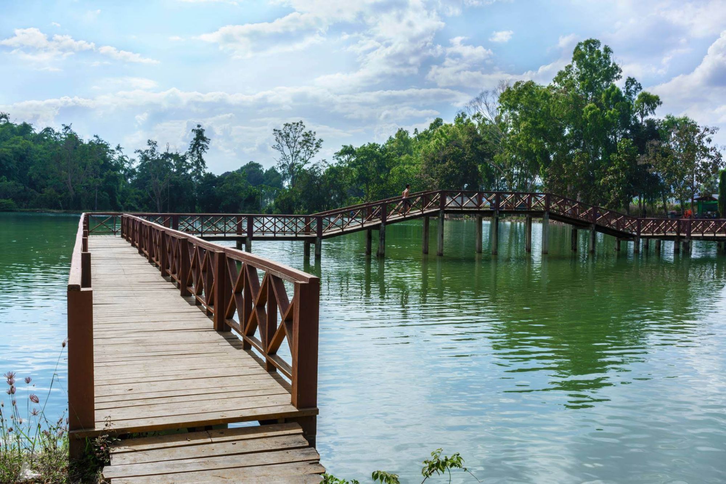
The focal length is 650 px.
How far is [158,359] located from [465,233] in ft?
141

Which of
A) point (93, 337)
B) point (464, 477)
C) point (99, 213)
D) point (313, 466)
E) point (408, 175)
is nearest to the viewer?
point (313, 466)

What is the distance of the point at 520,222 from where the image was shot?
6644 centimetres

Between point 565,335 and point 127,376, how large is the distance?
8794mm

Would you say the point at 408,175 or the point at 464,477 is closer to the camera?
the point at 464,477

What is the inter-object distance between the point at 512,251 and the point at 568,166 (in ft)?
80.4

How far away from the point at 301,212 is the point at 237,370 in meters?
58.9

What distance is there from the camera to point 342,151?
73.8 meters

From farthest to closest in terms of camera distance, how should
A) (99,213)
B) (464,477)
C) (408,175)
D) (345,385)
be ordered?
(408,175) > (99,213) > (345,385) > (464,477)

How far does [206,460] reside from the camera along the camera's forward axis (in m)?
4.39

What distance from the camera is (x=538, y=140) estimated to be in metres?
55.7

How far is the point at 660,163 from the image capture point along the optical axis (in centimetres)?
4784

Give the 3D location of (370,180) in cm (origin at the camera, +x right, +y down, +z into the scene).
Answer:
(79, -691, 7294)

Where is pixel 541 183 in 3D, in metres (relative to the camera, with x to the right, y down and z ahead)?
(18.72, -6.11, 68.19)

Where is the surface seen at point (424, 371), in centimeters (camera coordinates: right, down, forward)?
(89, 187, 941)

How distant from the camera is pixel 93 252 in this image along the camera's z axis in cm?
1902

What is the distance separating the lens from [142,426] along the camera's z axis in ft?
15.4

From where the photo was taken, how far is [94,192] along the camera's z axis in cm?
7406

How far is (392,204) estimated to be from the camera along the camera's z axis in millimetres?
29188

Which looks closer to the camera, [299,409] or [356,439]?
[299,409]

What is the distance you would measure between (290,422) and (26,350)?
21.9 feet

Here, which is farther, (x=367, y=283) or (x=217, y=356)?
(x=367, y=283)

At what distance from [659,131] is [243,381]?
5680 cm
